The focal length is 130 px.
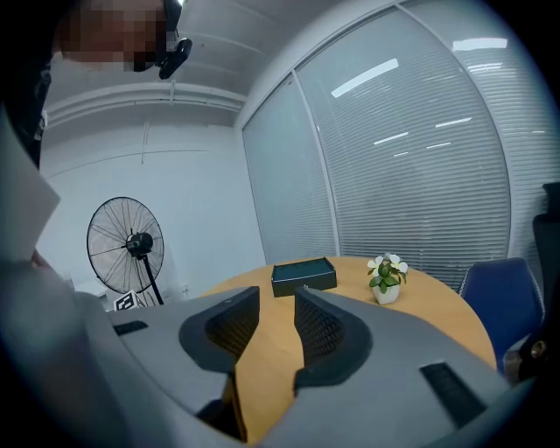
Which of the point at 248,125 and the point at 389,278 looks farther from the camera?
the point at 248,125

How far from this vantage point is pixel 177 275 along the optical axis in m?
1.345

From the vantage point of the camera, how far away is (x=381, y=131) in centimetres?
56.0

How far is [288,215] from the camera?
1.312 meters

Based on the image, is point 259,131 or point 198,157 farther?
point 198,157

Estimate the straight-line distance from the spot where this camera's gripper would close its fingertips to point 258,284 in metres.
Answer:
0.550

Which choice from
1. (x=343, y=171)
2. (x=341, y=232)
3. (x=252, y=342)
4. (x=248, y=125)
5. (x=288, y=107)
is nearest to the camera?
(x=252, y=342)

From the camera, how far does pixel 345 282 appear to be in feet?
1.550

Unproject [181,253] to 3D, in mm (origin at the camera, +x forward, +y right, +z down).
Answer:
(1409, -1199, 391)

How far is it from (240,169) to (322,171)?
1.424 meters

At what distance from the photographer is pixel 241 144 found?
5.823 feet

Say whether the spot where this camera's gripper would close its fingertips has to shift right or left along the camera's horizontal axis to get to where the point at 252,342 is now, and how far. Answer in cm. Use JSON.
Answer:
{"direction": "left", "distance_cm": 5.9}

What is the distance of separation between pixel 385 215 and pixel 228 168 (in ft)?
6.454

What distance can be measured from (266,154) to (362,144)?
3.362 ft

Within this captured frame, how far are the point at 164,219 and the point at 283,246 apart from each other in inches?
58.74

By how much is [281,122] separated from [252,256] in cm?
175.7

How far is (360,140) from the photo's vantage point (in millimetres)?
677

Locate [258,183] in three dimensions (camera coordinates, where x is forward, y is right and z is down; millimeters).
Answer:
(1631, -247, -492)

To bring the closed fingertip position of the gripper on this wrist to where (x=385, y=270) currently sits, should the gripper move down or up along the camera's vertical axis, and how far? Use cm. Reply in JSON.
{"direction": "down", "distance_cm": 8.1}

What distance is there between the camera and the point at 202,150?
1635 mm

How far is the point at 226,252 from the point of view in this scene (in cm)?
171.2

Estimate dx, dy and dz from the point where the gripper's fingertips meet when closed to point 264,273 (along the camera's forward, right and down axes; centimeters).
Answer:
(60.7, -6.8, 23.8)

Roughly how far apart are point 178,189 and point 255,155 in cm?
108.4

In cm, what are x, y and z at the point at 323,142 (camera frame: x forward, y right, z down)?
(87.1, 33.9, -59.7)

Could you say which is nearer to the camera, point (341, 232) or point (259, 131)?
point (341, 232)

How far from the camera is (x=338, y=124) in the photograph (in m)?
0.749

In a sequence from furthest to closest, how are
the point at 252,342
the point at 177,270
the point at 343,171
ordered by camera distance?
1. the point at 177,270
2. the point at 343,171
3. the point at 252,342
